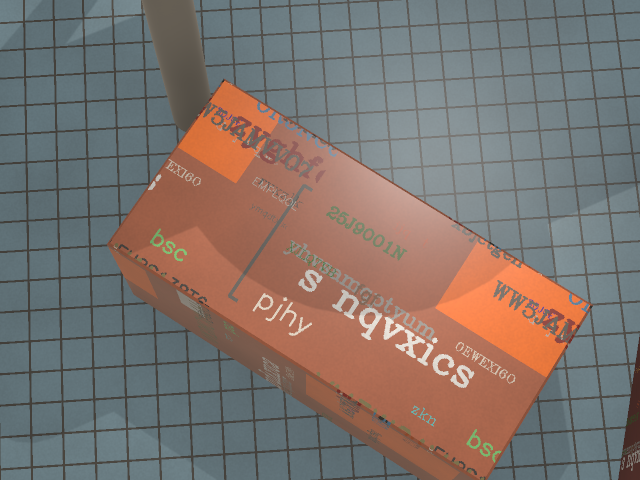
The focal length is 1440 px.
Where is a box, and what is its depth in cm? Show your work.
Location: (345, 289)
Opposite edges: (155, 176), (530, 406)
Size in pixels = √((530 - 155)² + (406 - 176)²) = 440 px
Actual size ≈ 13.3 cm
Depth = focal length · actual size / size in pixels = 1440 · 13.3 / 440 = 43.5 cm
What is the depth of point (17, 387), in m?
0.495
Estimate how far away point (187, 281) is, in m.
0.432
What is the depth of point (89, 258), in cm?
50.7
